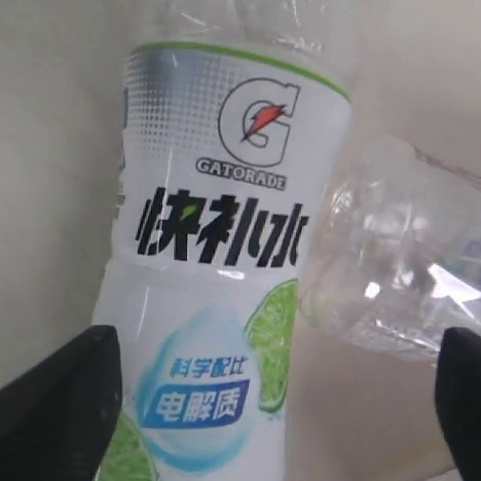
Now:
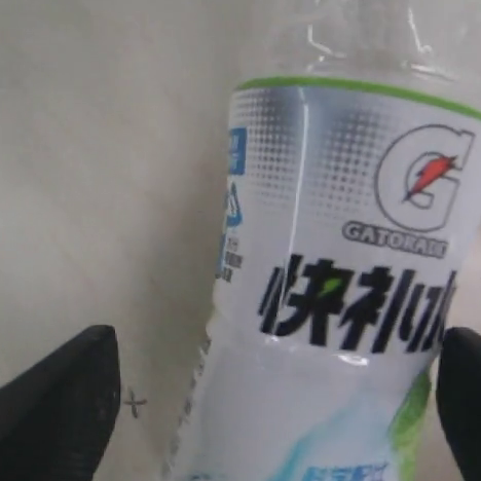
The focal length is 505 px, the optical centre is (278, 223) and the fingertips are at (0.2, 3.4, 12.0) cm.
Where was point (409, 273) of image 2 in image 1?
[253, 201]
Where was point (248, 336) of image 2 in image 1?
[128, 259]
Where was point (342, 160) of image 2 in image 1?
[192, 107]
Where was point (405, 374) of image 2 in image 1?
[257, 285]
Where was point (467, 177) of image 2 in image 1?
[296, 122]
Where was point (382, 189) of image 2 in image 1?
[224, 130]
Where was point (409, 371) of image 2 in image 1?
[261, 283]
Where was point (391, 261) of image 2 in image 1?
[236, 190]
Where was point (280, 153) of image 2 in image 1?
[148, 105]
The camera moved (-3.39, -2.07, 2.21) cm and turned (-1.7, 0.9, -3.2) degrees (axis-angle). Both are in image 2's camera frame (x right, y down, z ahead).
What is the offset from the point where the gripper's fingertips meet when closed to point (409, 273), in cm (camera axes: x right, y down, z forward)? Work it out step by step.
Match in image 1: (253, 201)
Lens distortion: small
Corrected for the turn = (253, 201) rotated by (1.7, -0.9, 3.2) degrees = (247, 184)
Disparity in x = 247 - 409 = -162 px
Pixels from centre = 247 - 278 = -31 px
Depth = (focal length · move right - pixels from centre · move ahead) / disparity = (505 · (-3.39) - (-31) · 2.21) / (-162) = (-1711.95 - (-68.51)) / (-162) = -1643.44 / (-162) = 10.1 cm
Right of the camera = (x - centre x) · depth / focal length = (409 - 278) · 10.1 / 505 = 2.6 cm
Down from the camera = (y - centre y) · depth / focal length = (273 - 223) · 10.1 / 505 = 1.0 cm
From the fingertips = (right, down, depth) - fingertips = (2.6, 1.0, 10.1) - (0.2, 3.4, 12.0) = (2.4, -2.4, -1.9) cm
Between the fingers? no
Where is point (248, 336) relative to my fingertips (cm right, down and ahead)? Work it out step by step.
Match in image 1: (128, 259)
Lens distortion: small
Corrected for the turn = (128, 259) rotated by (1.7, -0.9, 3.2) degrees = (118, 235)
Disparity in x = 118 - 248 = -130 px
Pixels from centre = 118 - 278 = -160 px
Depth = (focal length · move right - pixels from centre · move ahead) / disparity = (505 · (-3.39) - (-160) · 2.21) / (-130) = (-1711.95 - (-353.6)) / (-130) = -1358.35 / (-130) = 10.4 cm
Right of the camera = (x - centre x) · depth / focal length = (248 - 278) · 10.4 / 505 = -0.6 cm
Down from the camera = (y - centre y) · depth / focal length = (336 - 223) · 10.4 / 505 = 2.3 cm
From the fingertips = (right, down, depth) - fingertips = (-0.6, 2.3, 10.4) - (0.2, 3.4, 12.0) = (-0.8, -1.1, -1.6) cm
Between the fingers? maybe
